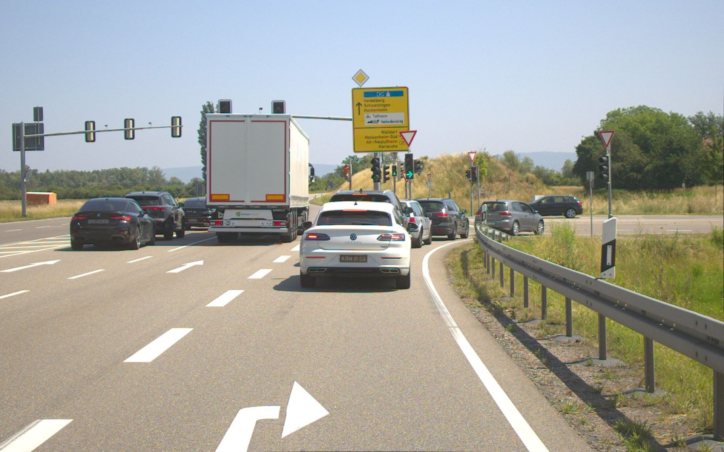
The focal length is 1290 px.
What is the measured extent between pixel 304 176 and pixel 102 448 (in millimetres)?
31583

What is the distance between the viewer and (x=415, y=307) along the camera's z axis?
58.5 ft

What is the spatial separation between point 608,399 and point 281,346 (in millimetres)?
4067

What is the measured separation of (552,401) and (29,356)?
17.1 ft

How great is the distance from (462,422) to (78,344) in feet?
18.5

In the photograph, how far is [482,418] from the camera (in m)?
8.87

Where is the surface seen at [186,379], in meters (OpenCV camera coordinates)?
(-1.43, 1.29, 10.66)

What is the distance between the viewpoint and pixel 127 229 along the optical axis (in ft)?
117

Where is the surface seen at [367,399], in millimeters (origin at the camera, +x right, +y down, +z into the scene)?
(57, 1350, 9871)

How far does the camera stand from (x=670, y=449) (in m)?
8.10

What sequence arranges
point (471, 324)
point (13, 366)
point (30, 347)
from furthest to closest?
point (471, 324), point (30, 347), point (13, 366)

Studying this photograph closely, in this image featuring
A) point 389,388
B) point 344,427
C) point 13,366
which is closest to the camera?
point 344,427

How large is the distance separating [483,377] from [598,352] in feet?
7.06

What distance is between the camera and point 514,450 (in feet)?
25.8

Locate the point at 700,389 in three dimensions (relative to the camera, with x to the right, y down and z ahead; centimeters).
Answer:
(273, 134, 1035)

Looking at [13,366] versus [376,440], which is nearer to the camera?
[376,440]

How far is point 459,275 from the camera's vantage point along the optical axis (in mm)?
24929

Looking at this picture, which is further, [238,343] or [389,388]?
[238,343]

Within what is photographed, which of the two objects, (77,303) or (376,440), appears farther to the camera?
(77,303)

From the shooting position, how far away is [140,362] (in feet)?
38.5

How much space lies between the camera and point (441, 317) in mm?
16388

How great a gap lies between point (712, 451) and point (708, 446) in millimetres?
299

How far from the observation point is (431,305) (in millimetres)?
18174
